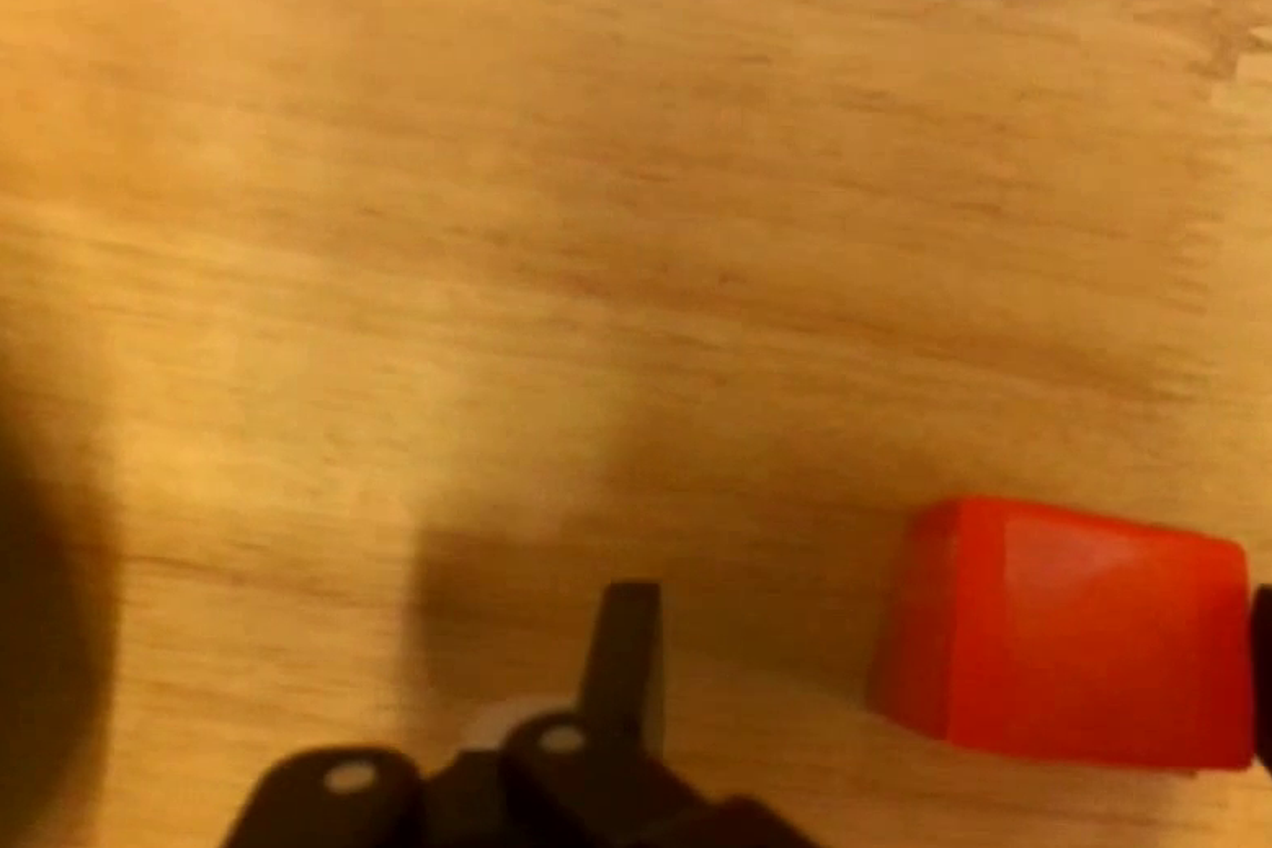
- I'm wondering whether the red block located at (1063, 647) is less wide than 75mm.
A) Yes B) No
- A
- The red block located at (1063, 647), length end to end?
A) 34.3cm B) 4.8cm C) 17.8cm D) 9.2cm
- B
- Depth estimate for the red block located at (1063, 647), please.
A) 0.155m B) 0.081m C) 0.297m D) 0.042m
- A
